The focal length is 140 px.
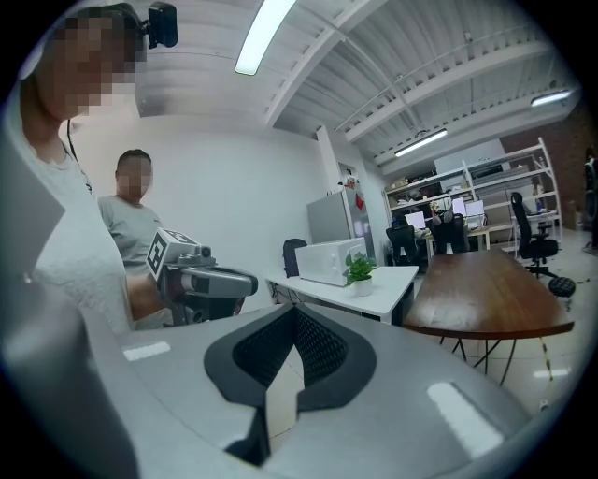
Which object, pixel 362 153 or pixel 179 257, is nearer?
pixel 179 257

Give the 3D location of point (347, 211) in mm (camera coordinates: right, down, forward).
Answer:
(490, -234, 1327)

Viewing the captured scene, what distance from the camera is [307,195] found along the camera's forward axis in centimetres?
185.0

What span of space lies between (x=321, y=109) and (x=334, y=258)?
7.269 ft

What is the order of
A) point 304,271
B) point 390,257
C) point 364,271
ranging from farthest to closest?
1. point 390,257
2. point 304,271
3. point 364,271

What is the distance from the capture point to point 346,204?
4.342ft

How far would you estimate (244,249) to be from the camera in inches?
52.17

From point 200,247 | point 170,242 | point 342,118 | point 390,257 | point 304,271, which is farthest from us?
point 390,257

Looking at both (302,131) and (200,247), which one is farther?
(302,131)

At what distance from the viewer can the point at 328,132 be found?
6.667 ft

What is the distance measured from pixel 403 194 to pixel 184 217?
4.424 meters

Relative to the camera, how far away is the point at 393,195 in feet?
10.205

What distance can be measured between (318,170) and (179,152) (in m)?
1.804

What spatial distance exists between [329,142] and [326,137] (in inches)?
4.80

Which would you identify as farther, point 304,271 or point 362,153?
point 362,153

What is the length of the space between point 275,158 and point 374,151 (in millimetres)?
2792

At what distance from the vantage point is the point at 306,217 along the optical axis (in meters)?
1.791

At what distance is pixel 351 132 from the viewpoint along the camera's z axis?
2178mm

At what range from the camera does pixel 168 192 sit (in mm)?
1005

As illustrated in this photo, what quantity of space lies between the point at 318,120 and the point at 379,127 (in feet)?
4.210

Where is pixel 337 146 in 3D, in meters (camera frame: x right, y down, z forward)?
(0.683, -1.490, 2.087)

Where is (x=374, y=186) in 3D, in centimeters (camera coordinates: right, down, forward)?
(180.1, -114.6, 296.4)

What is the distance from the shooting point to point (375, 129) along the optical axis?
2173mm
